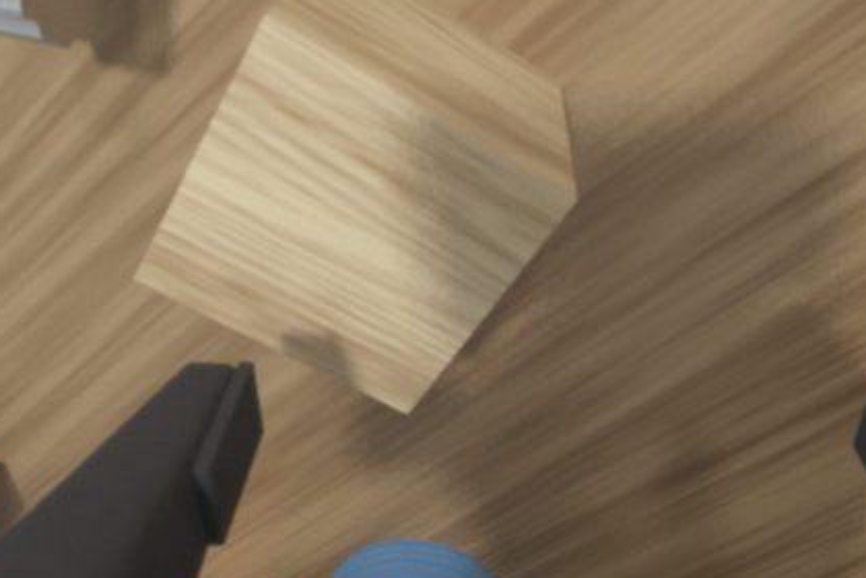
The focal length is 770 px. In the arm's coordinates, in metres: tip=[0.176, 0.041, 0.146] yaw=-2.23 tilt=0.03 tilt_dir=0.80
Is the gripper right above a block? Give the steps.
Block: at (365, 184)
Going straight down, the gripper lands at: (543, 156)
Offset right in the image: about -0.027 m
Offset up in the image: about 0.017 m (as if seen from straight overhead; perspective puts the point's pixel below the landing spot)
Image right, in the arm's axes = (cos(yaw), sin(yaw)) = (cos(-2.23), sin(-2.23)) = (-0.612, -0.790)
Image up, in the arm's axes = (-sin(yaw), cos(yaw)) = (0.790, -0.612)
Move = offset right * image right + offset up * image up = -0.027 * (-0.612, -0.790) + 0.017 * (0.790, -0.612) = (0.030, 0.011) m
Goal = tip + move = (0.176, 0.041) + (0.030, 0.011) = (0.206, 0.052) m
Distance to move = sqrt(0.030^2 + 0.011^2) = 0.032 m
Lined up (within 0.02 m)? 0.032 >= 0.02, so no
